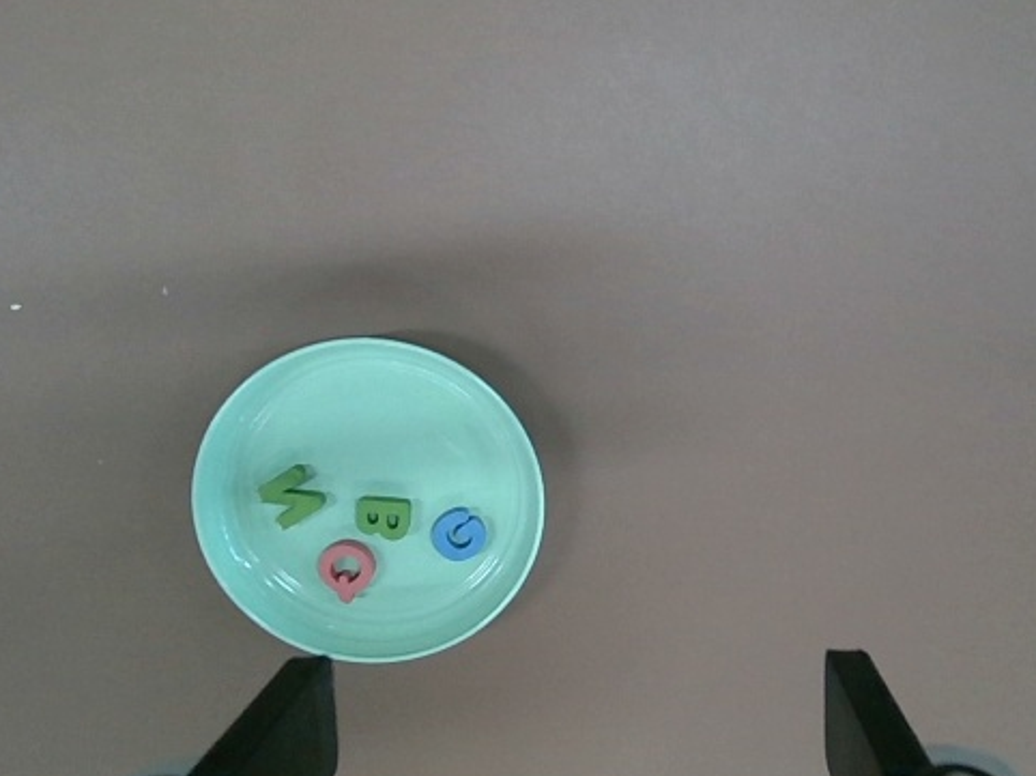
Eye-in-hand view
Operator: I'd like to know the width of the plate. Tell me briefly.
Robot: About 7.8 in.
